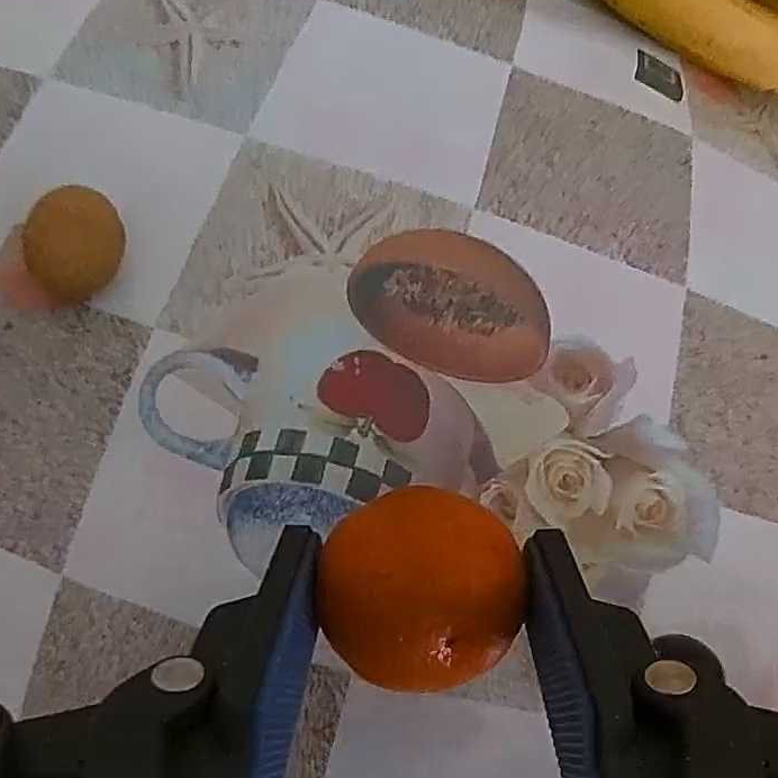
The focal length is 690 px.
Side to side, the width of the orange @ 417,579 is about 3.5 centimeters.
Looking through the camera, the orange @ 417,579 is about 10.3 centimeters away.
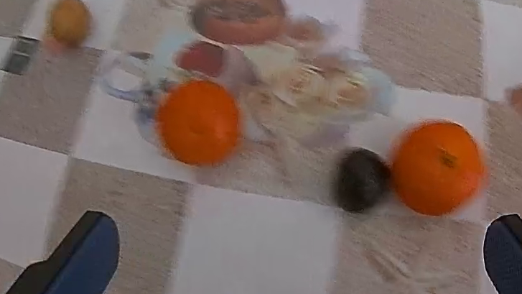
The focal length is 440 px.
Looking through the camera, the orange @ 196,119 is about 17.5 centimeters away.
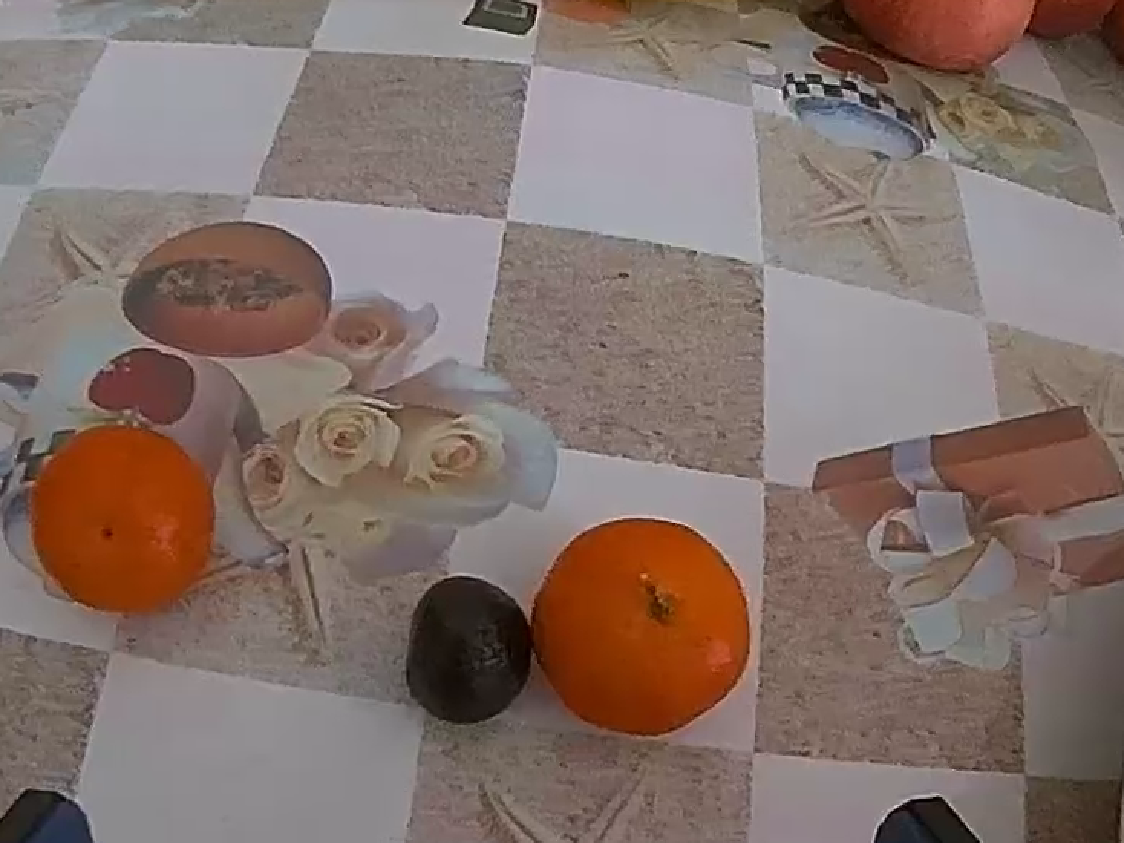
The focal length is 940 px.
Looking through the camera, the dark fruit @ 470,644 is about 16.6 centimeters away.
